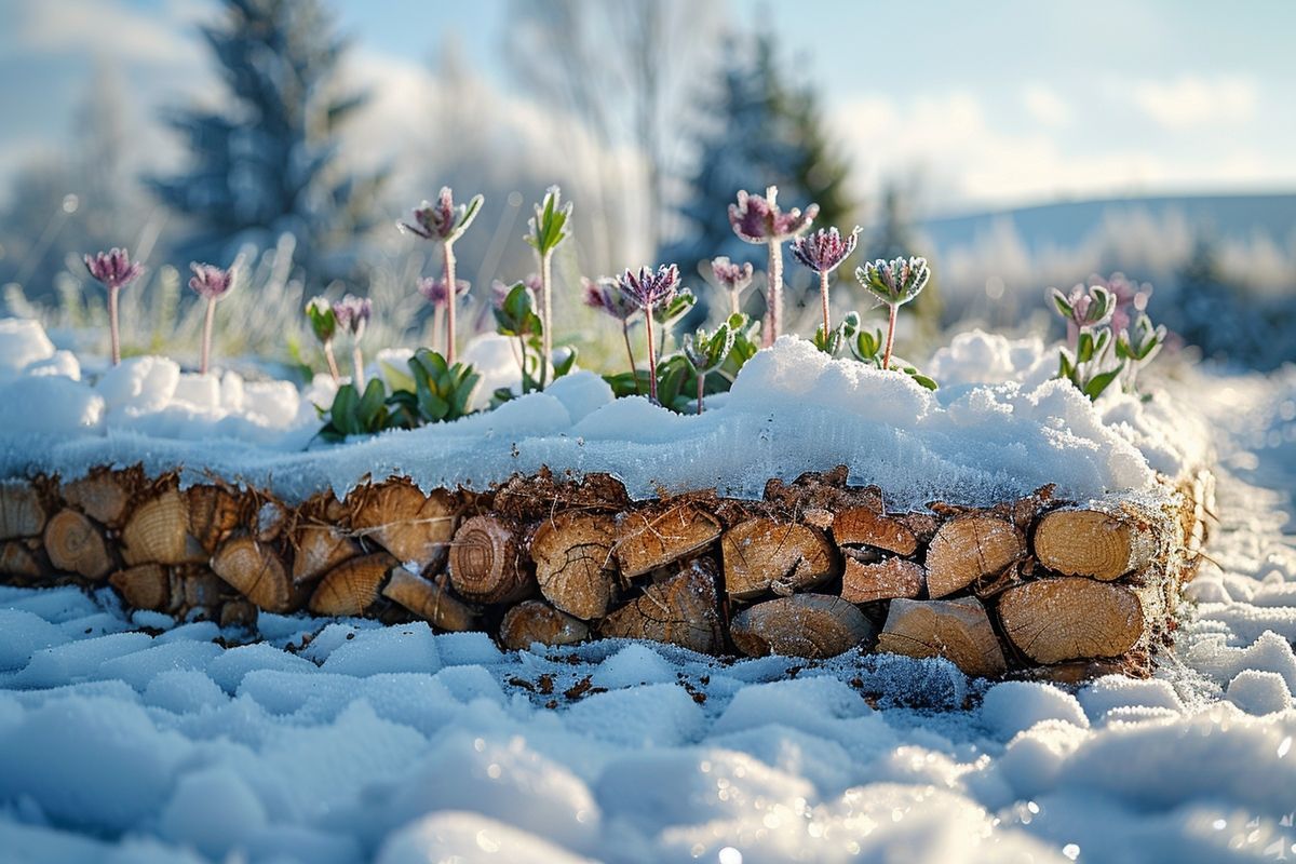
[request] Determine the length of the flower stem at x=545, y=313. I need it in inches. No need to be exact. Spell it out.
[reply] Four inches.
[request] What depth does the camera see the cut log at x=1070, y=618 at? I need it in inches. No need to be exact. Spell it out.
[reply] Twenty-seven inches.
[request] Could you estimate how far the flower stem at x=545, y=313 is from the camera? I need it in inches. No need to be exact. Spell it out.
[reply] Thirty-five inches.
